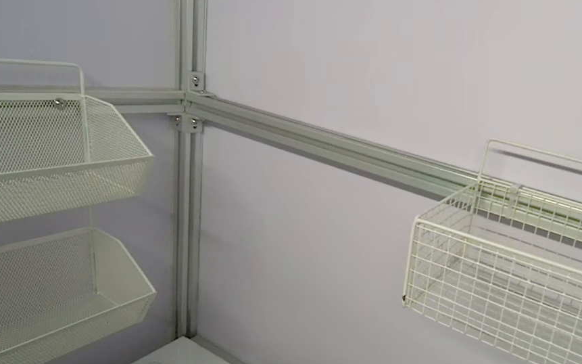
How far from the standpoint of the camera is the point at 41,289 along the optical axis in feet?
2.158

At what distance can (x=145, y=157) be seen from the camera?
56.5 cm

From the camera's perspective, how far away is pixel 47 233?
65.8cm

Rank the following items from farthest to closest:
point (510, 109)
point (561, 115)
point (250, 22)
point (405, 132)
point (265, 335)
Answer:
1. point (265, 335)
2. point (250, 22)
3. point (405, 132)
4. point (510, 109)
5. point (561, 115)

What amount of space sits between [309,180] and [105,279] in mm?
311

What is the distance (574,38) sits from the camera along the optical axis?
0.395 metres

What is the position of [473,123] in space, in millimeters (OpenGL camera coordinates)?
(202, 60, -474)

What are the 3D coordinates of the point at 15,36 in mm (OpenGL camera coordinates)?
(-300, 150, -605)

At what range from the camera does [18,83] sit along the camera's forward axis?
2.006ft

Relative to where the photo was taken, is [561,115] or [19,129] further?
[19,129]

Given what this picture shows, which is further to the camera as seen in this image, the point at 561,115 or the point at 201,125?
the point at 201,125

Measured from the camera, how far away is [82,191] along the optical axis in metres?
0.544

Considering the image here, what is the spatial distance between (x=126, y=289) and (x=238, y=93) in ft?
0.988

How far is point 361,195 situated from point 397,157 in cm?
8.8

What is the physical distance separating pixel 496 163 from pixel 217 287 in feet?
1.775

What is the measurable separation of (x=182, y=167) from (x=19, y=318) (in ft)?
0.965

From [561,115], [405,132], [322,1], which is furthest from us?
[322,1]

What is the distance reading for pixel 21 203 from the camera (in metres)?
0.502

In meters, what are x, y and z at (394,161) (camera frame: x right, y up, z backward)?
(0.127, 0.023, -0.533)

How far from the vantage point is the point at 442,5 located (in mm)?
482

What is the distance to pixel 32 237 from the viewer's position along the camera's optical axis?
2.114 feet

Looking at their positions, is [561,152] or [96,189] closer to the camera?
[561,152]

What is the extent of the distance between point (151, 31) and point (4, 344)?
42.7 centimetres
